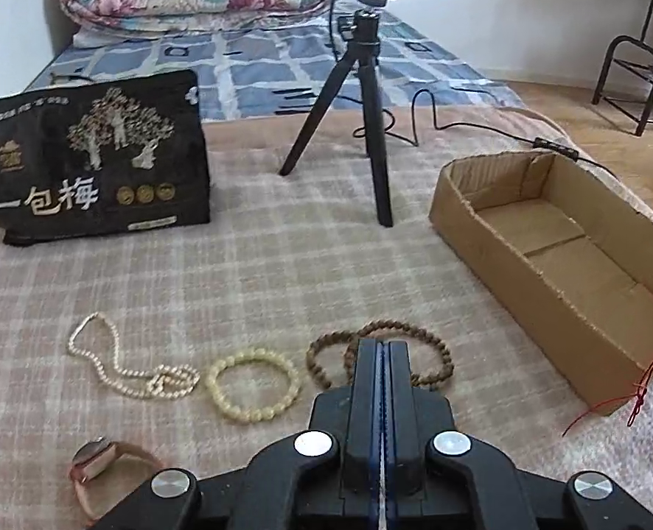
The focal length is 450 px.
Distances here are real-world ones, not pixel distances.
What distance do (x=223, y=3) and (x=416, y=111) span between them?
0.675 m

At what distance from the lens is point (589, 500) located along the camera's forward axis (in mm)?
58

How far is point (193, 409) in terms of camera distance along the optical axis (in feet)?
0.917

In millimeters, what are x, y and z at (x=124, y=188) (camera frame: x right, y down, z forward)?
(-184, -66, 378)

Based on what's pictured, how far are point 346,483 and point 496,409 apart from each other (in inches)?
9.61

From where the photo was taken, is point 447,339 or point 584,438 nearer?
point 584,438

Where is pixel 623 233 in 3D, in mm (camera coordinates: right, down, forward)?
(295, -28, 384)

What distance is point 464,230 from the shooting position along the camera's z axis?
0.367 meters

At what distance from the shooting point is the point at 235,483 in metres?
0.075

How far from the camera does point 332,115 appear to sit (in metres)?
0.608

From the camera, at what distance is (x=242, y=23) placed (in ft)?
3.395

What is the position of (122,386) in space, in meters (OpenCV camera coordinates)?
(-0.142, 0.085, 0.286)

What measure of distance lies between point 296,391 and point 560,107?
186.1 cm

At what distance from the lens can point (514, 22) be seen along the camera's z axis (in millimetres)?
1665

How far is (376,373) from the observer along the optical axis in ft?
0.347

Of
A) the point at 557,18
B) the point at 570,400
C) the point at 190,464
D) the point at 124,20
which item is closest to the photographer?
the point at 190,464

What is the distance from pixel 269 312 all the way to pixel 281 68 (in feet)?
2.112

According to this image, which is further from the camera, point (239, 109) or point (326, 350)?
point (239, 109)

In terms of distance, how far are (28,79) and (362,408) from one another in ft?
3.547

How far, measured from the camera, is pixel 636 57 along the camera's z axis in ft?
5.280

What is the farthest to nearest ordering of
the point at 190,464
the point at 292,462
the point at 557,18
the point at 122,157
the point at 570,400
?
the point at 557,18
the point at 122,157
the point at 570,400
the point at 190,464
the point at 292,462

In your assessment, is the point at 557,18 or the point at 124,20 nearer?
the point at 124,20

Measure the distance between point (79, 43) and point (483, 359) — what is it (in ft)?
3.757
